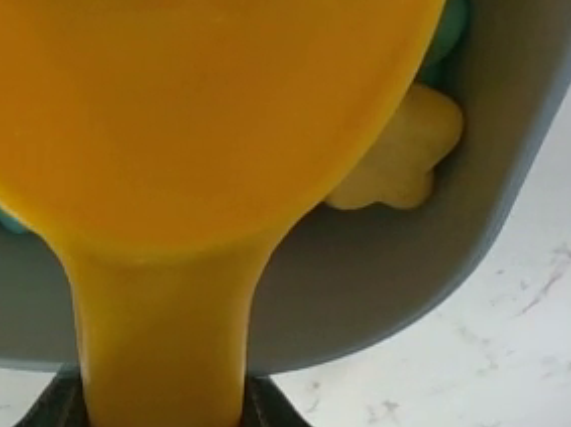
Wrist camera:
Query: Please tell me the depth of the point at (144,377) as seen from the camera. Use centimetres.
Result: 10.3
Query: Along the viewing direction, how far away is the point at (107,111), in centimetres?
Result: 9.0
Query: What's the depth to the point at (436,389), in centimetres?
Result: 21.4
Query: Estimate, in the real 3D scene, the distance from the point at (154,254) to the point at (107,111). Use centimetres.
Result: 1.8
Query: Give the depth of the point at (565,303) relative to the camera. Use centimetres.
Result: 19.2
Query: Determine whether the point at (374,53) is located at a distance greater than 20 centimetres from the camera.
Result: no
